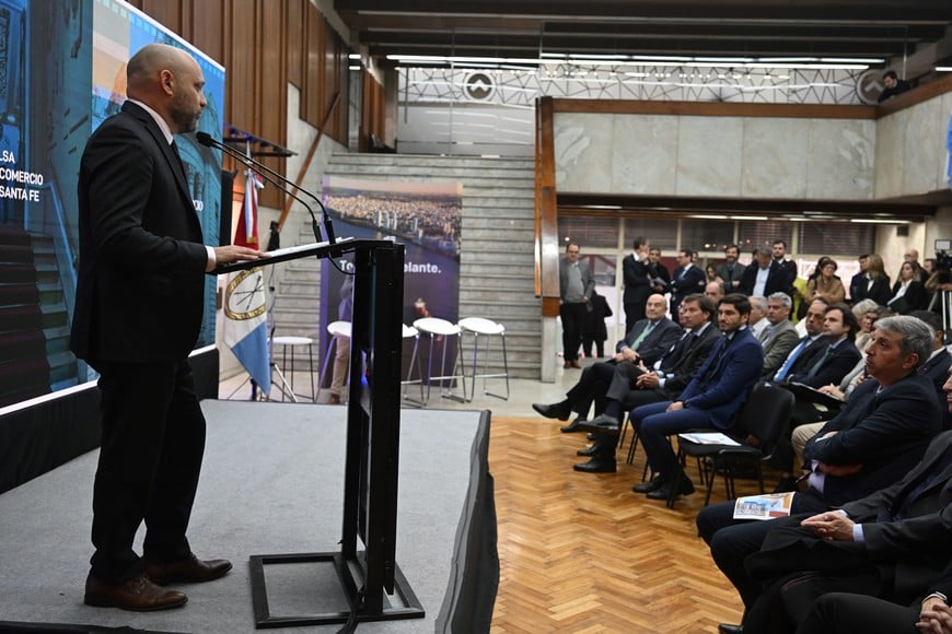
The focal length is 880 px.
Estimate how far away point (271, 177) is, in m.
2.250
